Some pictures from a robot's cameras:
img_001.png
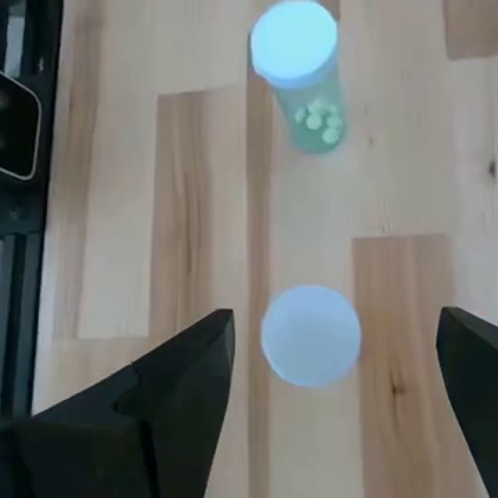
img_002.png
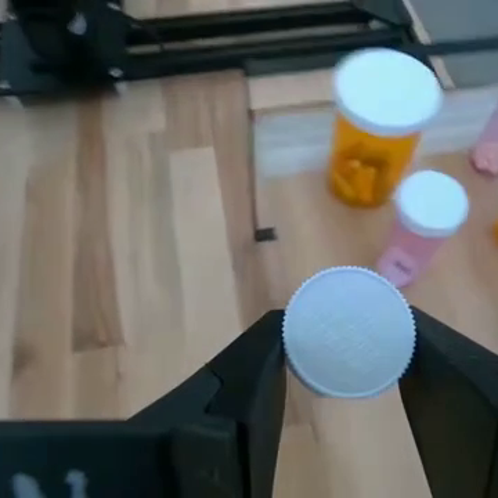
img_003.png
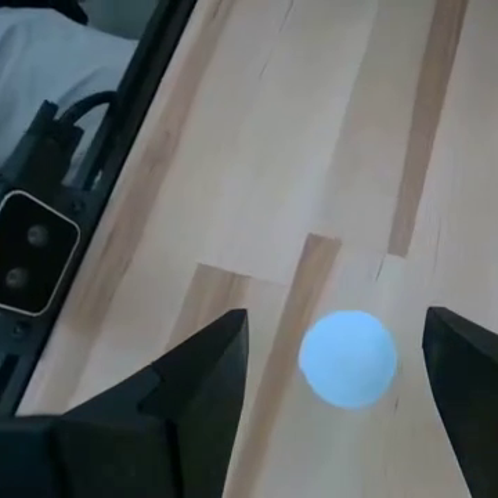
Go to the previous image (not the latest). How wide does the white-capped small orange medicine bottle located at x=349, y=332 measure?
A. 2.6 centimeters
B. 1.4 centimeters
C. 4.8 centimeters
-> A. 2.6 centimeters
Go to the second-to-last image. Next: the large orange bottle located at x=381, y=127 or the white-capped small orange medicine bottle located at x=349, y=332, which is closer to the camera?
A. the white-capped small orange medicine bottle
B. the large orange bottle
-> A. the white-capped small orange medicine bottle
